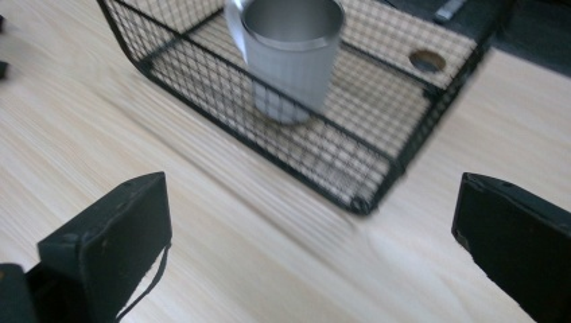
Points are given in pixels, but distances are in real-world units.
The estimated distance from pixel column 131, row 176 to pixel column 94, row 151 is 2 inches.
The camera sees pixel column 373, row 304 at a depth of 9 inches.
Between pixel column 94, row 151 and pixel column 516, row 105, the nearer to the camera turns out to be pixel column 94, row 151.
